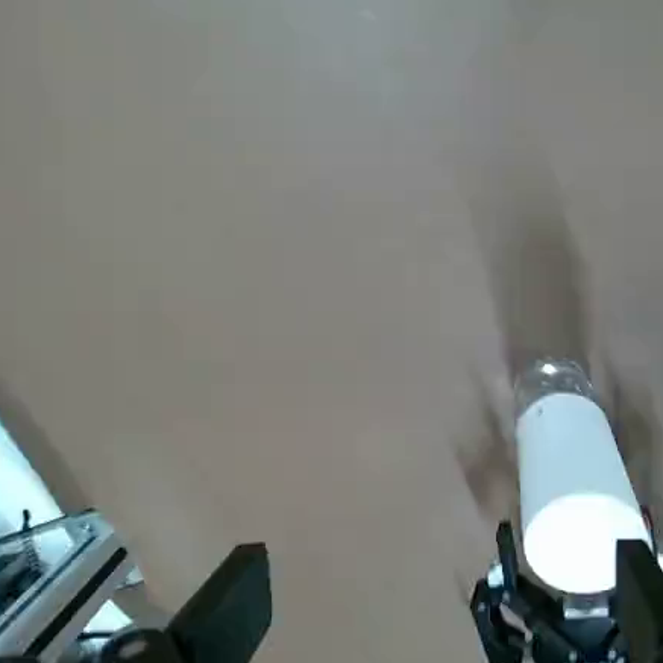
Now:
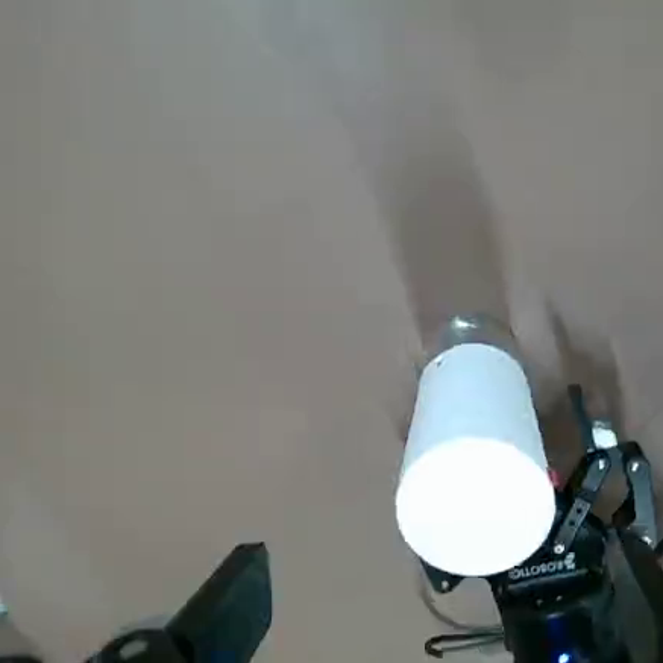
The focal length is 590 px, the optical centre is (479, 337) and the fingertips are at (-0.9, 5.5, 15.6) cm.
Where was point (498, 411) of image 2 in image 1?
[598, 469]
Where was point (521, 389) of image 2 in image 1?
[612, 444]
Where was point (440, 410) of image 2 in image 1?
[550, 463]
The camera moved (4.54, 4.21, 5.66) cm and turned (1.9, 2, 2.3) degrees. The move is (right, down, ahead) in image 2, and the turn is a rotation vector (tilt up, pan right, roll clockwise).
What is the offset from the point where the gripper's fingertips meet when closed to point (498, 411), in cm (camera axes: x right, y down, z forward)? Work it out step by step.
Match in image 1: (598, 469)
Lens distortion: small
Corrected for the turn = (598, 469) rotated by (-1.9, -2, -2.3) degrees = (583, 484)
Disparity in x = 583 - 498 = 85 px
Pixels from centre = 583 - 479 = 104 px
Depth = (focal length * move right - pixels from centre * move ahead) / disparity = (590 * 4.54 - 104 * 5.66) / 85 = (2678.6 - 588.64) / 85 = 2089.96 / 85 = 24.6 cm
Right of the camera = (x - centre x) * depth / focal length = (498 - 479) * 24.6 / 590 = 0.8 cm
Down from the camera = (y - centre y) * depth / focal length = (411 - 337) * 24.6 / 590 = 3.1 cm
Offset = (right, down, depth) - fingertips = (0.8, 3.1, 24.6) - (-0.9, 5.5, 15.6) = (1.7, -2.4, 9.0) cm
Is that point where the fingertips would close? no
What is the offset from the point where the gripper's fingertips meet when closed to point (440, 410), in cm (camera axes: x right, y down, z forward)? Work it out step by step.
Match in image 1: (550, 463)
Lens distortion: small
Corrected for the turn = (550, 463) rotated by (-1.9, -2, -2.3) degrees = (535, 481)
Disparity in x = 535 - 440 = 95 px
Pixels from centre = 535 - 479 = 56 px
Depth = (focal length * move right - pixels from centre * move ahead) / disparity = (590 * 4.54 - 56 * 5.66) / 95 = (2678.6 - 316.96) / 95 = 2361.64 / 95 = 24.9 cm
Right of the camera = (x - centre x) * depth / focal length = (440 - 479) * 24.9 / 590 = -1.6 cm
Down from the camera = (y - centre y) * depth / focal length = (410 - 337) * 24.9 / 590 = 3.1 cm
Offset = (right, down, depth) - fingertips = (-1.6, 3.1, 24.9) - (-0.9, 5.5, 15.6) = (-0.7, -2.4, 9.3) cm
Is that point where the fingertips would close? no
